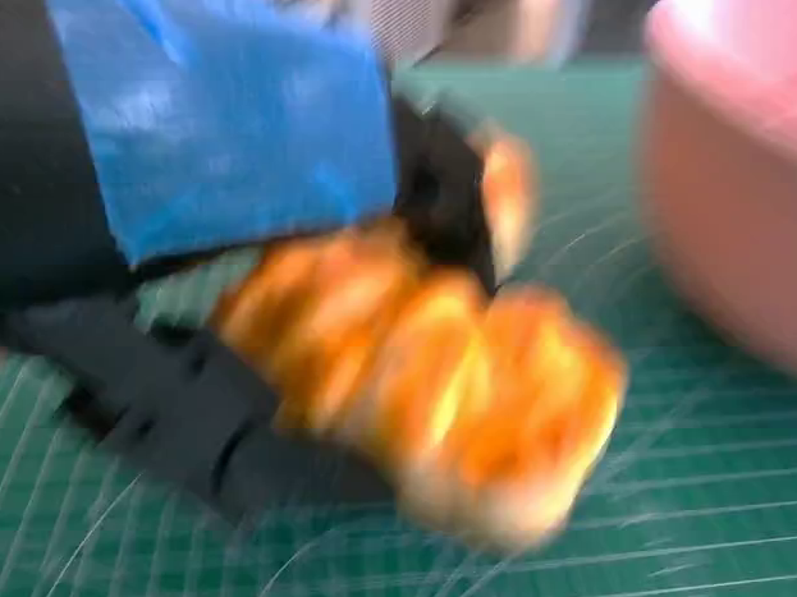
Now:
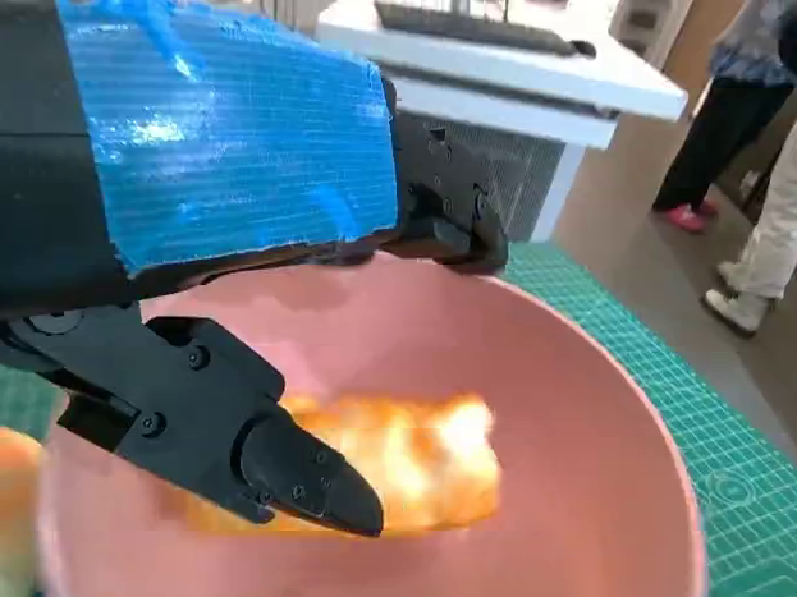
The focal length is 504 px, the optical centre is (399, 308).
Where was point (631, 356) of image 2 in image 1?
out of view
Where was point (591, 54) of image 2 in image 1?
out of view
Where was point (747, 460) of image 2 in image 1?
out of view
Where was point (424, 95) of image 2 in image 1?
out of view
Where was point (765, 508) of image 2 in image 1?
out of view
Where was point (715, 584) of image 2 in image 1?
out of view
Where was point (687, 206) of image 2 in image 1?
out of view
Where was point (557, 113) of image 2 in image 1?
out of view
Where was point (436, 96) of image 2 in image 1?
out of view
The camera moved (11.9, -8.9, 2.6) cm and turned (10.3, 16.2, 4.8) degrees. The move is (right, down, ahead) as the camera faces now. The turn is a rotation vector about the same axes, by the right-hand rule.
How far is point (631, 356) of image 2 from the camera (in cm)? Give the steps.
In image 1: out of view, so can't triangulate
Depth ~ 34.7 cm
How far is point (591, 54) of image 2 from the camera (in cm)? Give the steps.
In image 1: out of view, so can't triangulate
Depth ~ 99.2 cm
